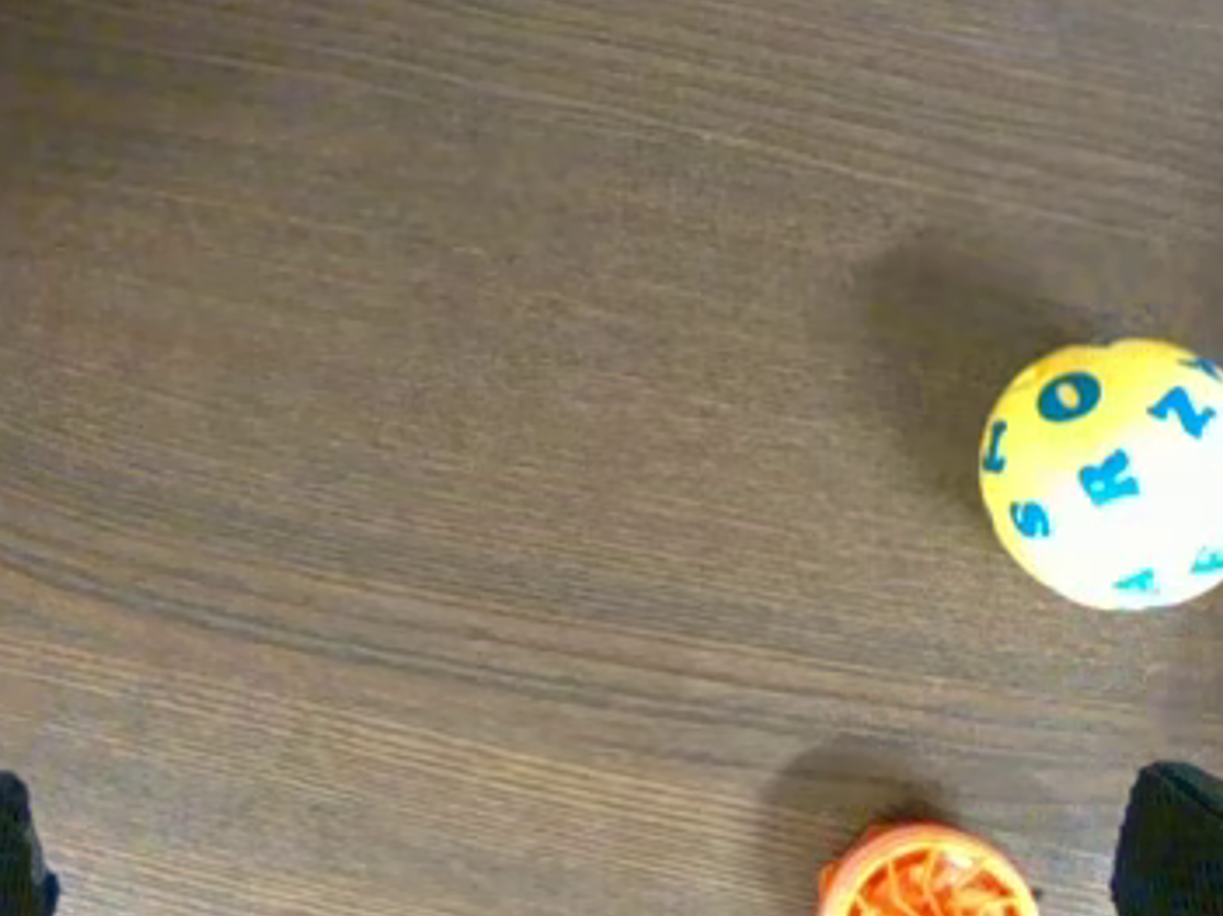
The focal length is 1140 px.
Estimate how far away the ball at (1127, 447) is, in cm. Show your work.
Physical size ~ 6.3 cm
Opposite edges: (1127, 339), (1127, 611)
Size in the image = 611 - 339 = 272 px
Distance from the camera = focal length * physical size / size in the image = 1140 * 6.3 / 272 = 26.4 cm
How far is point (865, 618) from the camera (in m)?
0.31
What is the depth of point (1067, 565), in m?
0.26
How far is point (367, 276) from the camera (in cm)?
32.9
